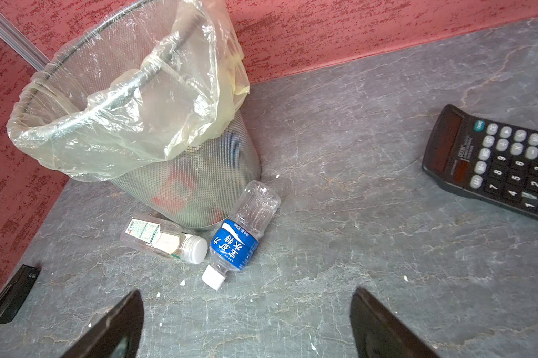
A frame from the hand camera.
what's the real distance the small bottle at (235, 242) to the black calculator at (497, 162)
Around 35.4 centimeters.
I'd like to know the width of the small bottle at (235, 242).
Around 6.0 centimeters.
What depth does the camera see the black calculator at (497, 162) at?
Around 29.6 centimeters.
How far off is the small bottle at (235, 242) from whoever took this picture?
Around 33.2 centimeters.
